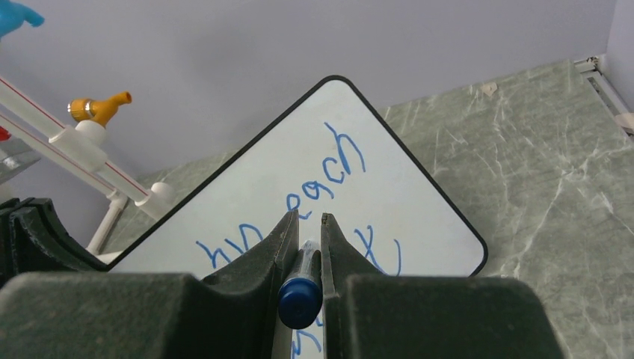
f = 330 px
Query: What's the depth of the point at (184, 53) in this frame in mm? Number only.
Result: 646
Query: Find the real distance, not the image one, between the point at (484, 221) and the blue-capped marker at pixel (301, 300). In mm, please. Number only.
Result: 440
Query: I need to know: is the blue-capped marker at pixel (301, 300) over 100 mm from the camera?
Result: No.
Query: What's the camera's distance to the point at (226, 92) in mm? Number only.
Result: 708
Query: I need the depth offset of the point at (103, 99) relative to the point at (484, 221), please. In mm, please. Number only.
Result: 303
